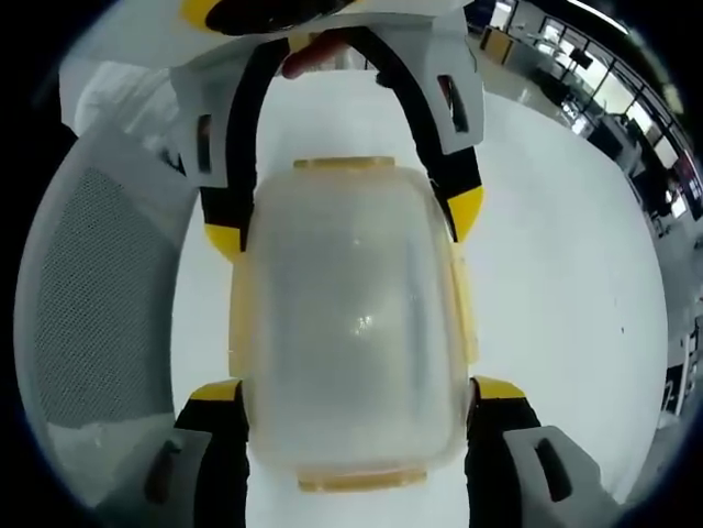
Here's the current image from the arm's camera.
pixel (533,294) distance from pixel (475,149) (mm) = 192
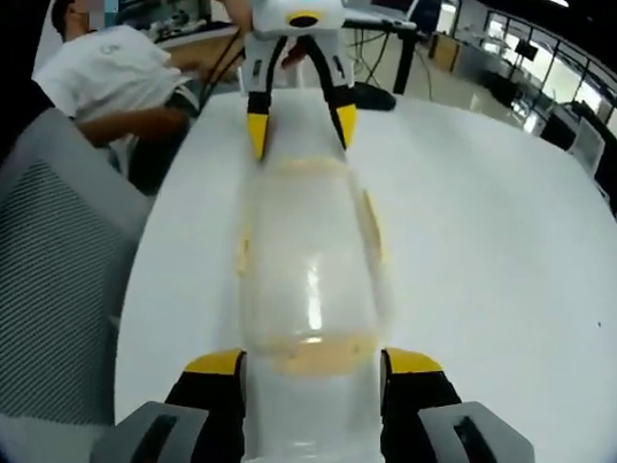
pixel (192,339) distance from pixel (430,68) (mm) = 4882
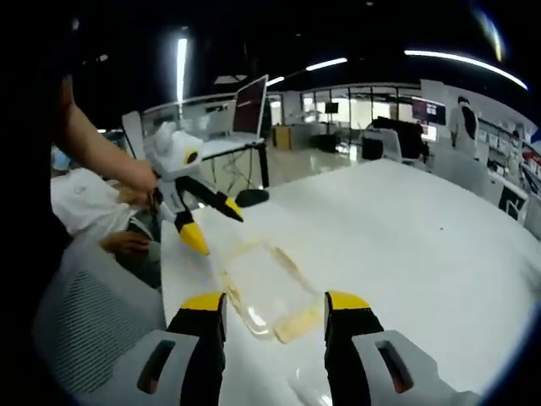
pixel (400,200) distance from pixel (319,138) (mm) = 4922
